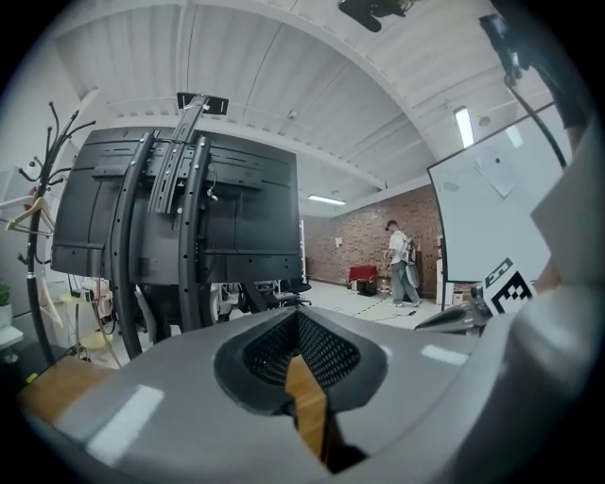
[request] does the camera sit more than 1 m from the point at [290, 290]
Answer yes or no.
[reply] Yes
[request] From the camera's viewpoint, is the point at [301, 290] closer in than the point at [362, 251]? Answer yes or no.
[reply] Yes
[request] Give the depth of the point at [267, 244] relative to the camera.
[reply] 0.54 m
